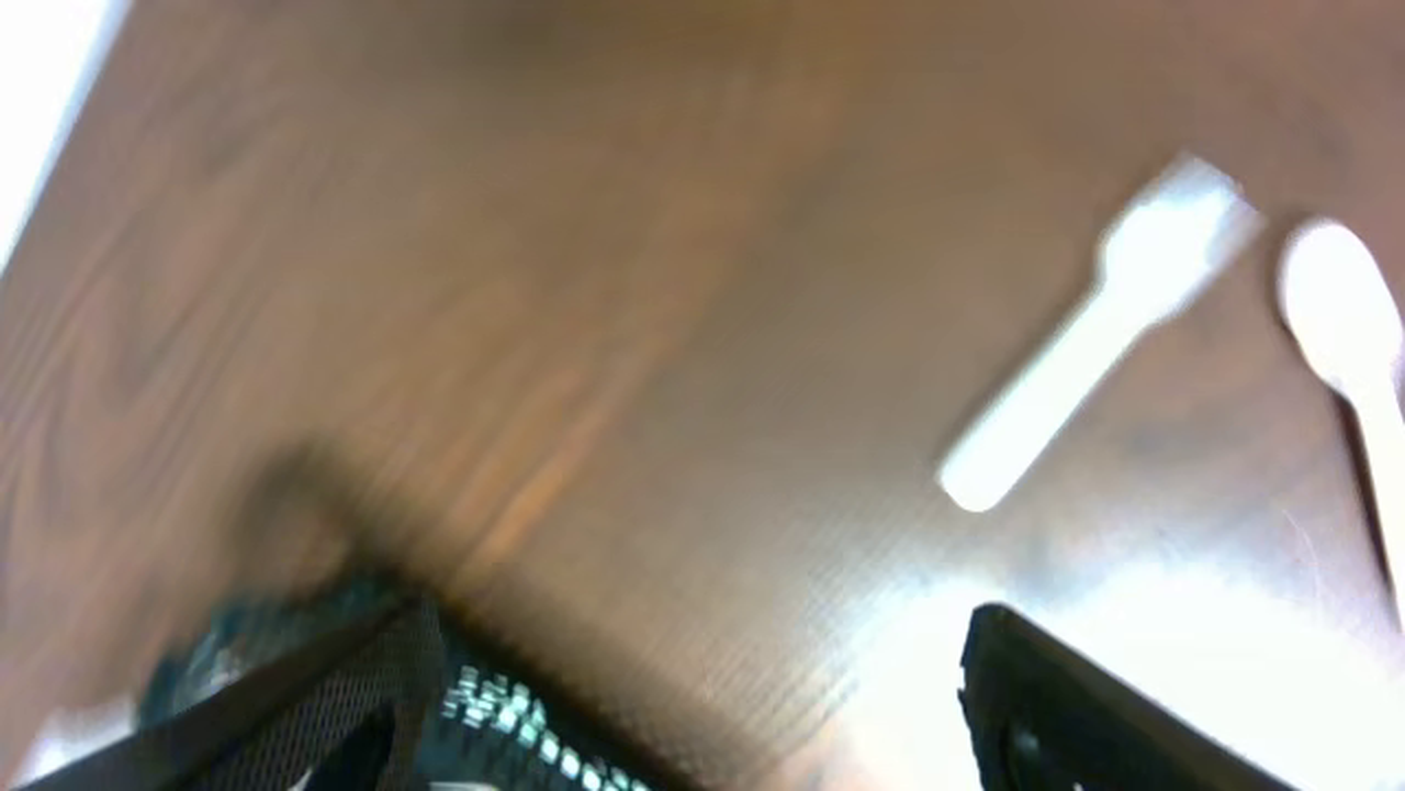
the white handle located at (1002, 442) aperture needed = 1.1 in
